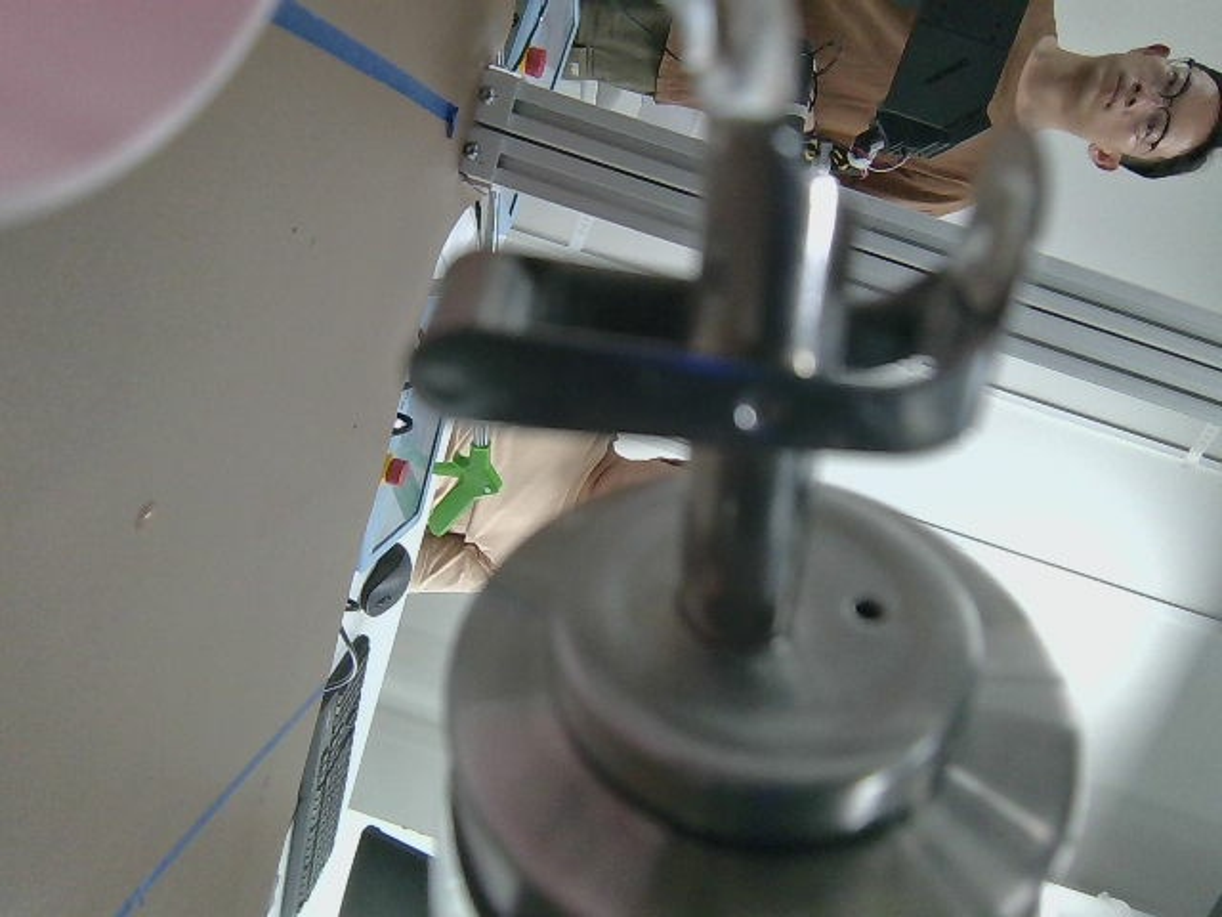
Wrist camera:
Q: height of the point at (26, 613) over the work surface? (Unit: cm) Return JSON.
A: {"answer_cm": 0.0}
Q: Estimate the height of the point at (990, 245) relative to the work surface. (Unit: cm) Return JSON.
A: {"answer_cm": 19.7}
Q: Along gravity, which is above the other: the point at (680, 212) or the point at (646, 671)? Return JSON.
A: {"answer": "point at (646, 671)"}
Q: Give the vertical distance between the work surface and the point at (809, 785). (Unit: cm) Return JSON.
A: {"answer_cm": 19.3}
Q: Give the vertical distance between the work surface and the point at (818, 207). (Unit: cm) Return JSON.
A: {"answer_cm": 16.9}
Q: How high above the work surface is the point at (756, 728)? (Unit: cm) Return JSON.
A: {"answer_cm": 18.5}
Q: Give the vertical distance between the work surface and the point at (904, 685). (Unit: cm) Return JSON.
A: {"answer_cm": 20.4}
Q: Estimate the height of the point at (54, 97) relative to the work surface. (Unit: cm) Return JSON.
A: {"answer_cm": 0.0}
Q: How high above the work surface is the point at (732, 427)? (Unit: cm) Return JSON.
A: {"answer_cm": 16.8}
